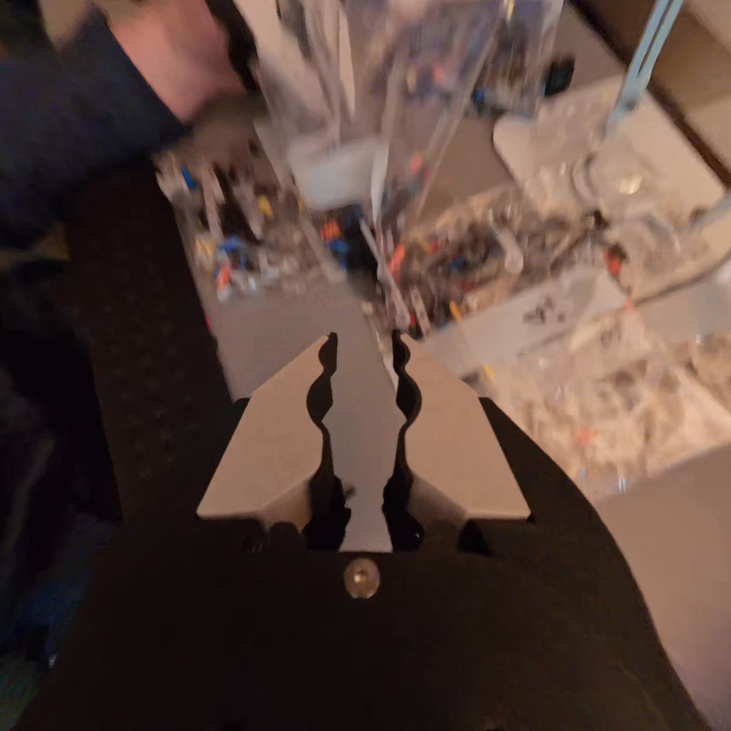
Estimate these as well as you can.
Is point (390, 224) more distant from the camera than 15 centimeters?
Yep
Is point (382, 48) more distant from the camera than 70 centimeters?
Nope
Is point (601, 236) more distant from the camera than 16 centimeters?
Yep
Is point (263, 423) more distant from the camera than 20 centimeters?
Nope
Is point (616, 307) more distant from the camera than 11 centimeters?
Yep
Is point (16, 460) more distant from the camera than 20 centimeters?
Yep
